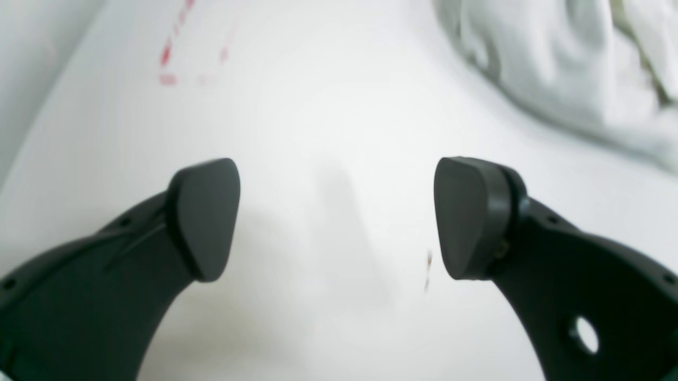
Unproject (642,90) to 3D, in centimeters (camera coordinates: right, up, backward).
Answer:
(23.6, 8.2, -22.3)

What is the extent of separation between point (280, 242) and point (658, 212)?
11.01 inches

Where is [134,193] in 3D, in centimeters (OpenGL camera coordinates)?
(-20.7, 0.0, -28.1)

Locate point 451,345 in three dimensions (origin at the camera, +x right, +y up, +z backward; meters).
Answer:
(0.071, -0.101, -0.190)

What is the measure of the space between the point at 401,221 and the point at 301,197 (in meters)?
0.092

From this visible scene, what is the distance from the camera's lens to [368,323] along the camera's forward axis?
0.208 meters

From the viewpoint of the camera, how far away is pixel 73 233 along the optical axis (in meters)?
0.271

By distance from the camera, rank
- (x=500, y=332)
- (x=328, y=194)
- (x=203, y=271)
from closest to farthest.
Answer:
(x=203, y=271)
(x=500, y=332)
(x=328, y=194)

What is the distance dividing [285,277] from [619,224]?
0.248 metres

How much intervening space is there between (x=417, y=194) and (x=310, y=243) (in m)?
0.099

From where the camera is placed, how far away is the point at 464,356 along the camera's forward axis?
18.6cm

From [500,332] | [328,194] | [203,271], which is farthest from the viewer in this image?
[328,194]

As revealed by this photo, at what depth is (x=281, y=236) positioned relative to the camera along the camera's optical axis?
9.97 inches

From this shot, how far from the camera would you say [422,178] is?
246 mm

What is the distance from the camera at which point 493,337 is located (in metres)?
0.186

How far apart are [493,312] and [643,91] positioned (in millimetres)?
213

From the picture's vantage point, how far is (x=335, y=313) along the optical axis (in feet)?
0.711

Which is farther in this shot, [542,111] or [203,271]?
[542,111]

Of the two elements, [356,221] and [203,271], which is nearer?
[203,271]

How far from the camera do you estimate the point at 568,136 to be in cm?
23.2

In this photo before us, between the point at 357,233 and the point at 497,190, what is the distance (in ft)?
0.570

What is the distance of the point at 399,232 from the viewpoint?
0.760 feet
